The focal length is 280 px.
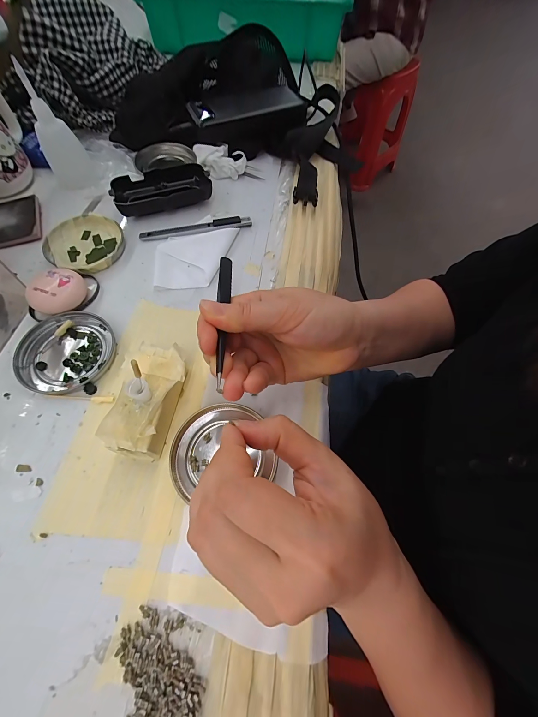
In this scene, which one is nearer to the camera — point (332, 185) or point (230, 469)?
point (230, 469)

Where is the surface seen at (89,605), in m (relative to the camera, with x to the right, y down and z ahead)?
(-0.114, 0.158, 0.181)

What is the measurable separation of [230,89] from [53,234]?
0.382m

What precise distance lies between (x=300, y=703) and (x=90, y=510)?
176mm

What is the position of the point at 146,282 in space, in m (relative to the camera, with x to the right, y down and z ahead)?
(-0.128, -0.079, 0.295)

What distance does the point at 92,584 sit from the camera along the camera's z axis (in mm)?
186

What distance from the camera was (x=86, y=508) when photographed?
20.4 centimetres

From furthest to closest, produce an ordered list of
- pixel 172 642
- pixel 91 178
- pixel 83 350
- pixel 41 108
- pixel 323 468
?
pixel 91 178 → pixel 41 108 → pixel 83 350 → pixel 172 642 → pixel 323 468

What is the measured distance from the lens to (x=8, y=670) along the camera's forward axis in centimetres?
16.7

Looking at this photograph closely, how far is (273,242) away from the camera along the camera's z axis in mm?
330

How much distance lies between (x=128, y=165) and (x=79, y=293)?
209 mm

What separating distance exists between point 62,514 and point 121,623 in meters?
0.081

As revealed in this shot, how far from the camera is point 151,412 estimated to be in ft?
0.664

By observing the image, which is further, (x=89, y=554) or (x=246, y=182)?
(x=246, y=182)

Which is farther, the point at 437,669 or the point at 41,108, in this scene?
the point at 41,108

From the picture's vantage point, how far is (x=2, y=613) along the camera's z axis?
0.586 ft

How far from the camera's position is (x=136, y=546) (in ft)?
0.643

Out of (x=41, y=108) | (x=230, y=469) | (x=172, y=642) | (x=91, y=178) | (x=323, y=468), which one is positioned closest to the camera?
(x=230, y=469)

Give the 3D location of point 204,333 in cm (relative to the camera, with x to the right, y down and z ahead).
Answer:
(-3.9, -1.5, 17.0)

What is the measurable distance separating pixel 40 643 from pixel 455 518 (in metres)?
0.275

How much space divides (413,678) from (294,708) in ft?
0.236

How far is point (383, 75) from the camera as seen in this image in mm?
1288

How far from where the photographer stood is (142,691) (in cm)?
16.2
